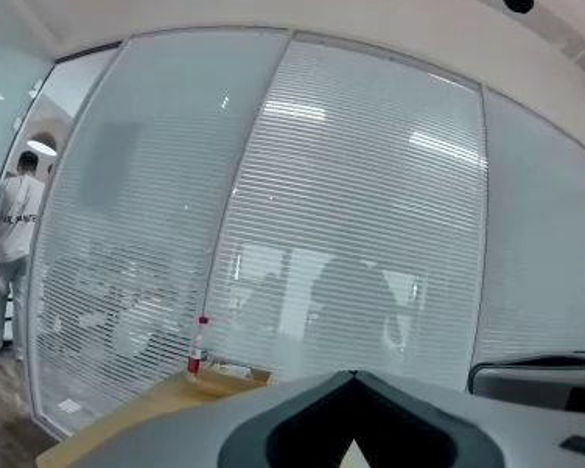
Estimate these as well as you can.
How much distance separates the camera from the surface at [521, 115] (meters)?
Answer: 0.873 m
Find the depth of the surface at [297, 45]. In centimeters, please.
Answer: 108.7 cm
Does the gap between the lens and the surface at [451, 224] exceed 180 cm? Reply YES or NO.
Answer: NO
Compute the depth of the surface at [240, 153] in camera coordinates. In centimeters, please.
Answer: 95.7 cm
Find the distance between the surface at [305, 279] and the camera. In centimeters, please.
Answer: 82.2 cm
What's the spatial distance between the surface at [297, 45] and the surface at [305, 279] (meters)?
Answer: 1.175 m
